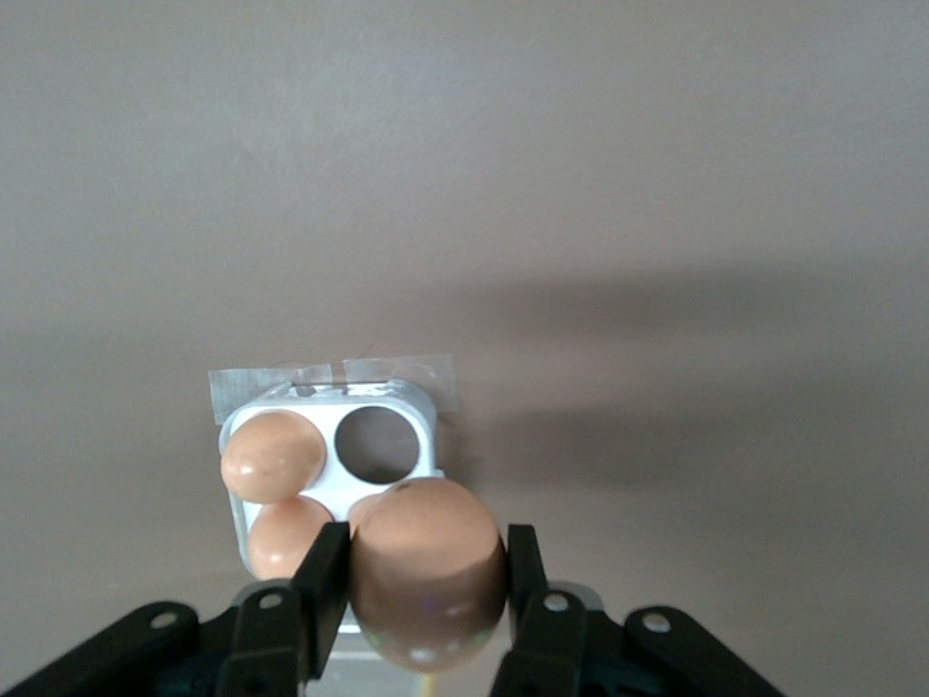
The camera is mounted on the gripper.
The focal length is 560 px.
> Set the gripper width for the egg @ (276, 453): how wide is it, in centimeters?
Close to 4.2 cm.
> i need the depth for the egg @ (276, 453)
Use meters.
It's 0.239 m away.
